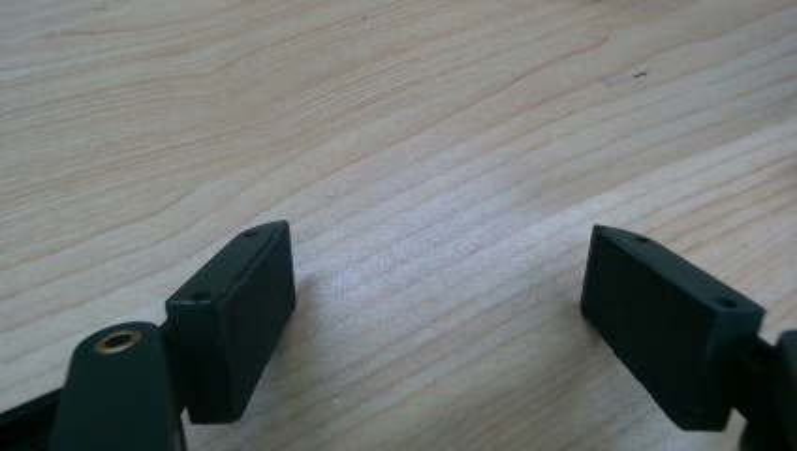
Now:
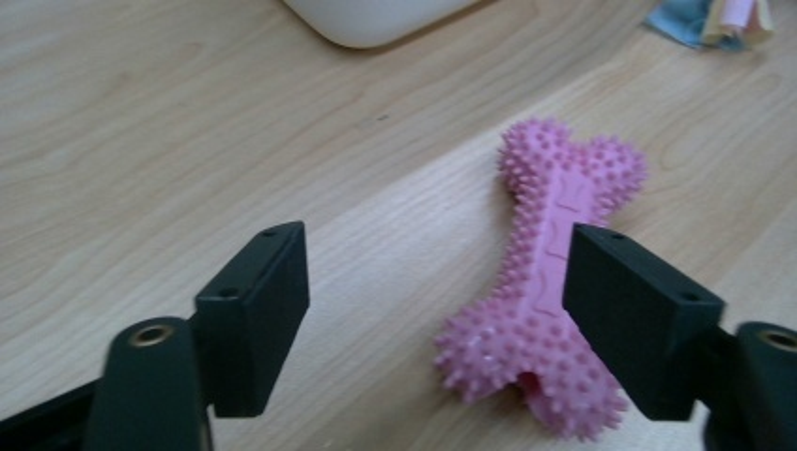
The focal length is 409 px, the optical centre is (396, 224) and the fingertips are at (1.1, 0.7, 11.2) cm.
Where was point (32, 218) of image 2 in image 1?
[169, 127]
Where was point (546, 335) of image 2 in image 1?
out of view
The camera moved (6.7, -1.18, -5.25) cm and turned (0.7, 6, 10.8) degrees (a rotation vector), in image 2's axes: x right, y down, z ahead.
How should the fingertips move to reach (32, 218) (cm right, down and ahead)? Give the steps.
Same point in image 1: (169, 127)
Lens distortion: small
With the camera's turn undone = (169, 127) rotated by (-0.7, -6, -10.8) degrees = (95, 177)
Shift in x = 95 − 32 = 63 px
Pixels from centre = 95 − 396 = -301 px
Depth = (focal length × move right − pixels from centre × move ahead) ÷ shift = (409 × 6.7 − (-301) × (-5.25)) ÷ 63 = (2740.3 − 1580.25) ÷ 63 = 1160.05 ÷ 63 = 18.4 cm
Right of the camera ≈ -16.6 cm
Down from the camera ≈ -0.3 cm
From the fingertips = (right, down, depth) − fingertips = (-16.6, -0.3, 18.4) − (1.1, 0.7, 11.2) = (-17.7, -1.0, 7.2) cm
If I closed now, would that point be between the fingertips? no
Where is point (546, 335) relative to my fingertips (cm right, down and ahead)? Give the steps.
Same point in image 1: out of view, so can't triangulate
Estimated depth ≈ 12.3 cm
Right of the camera = (x − centre x) × depth ÷ focal length = (546 − 396) × 12.3 ÷ 409 = 4.5 cm
Down from the camera = (y − centre y) × depth ÷ focal length = (335 − 224) × 12.3 ÷ 409 = 3.3 cm
From the fingertips = (right, down, depth) − fingertips = (4.5, 3.3, 12.3) − (1.1, 0.7, 11.2) = (3.4, 2.6, 1.1) cm
If I closed now, would that point be between the fingertips? no
